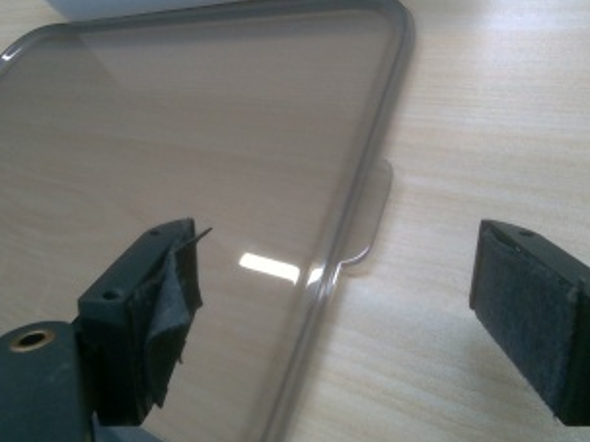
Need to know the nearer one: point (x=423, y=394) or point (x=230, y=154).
Point (x=423, y=394)
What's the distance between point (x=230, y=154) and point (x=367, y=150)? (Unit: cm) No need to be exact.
Around 6 centimetres
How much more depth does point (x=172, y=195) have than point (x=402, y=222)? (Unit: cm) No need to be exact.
Around 4 centimetres
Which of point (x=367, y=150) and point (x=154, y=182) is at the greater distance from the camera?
Point (x=154, y=182)
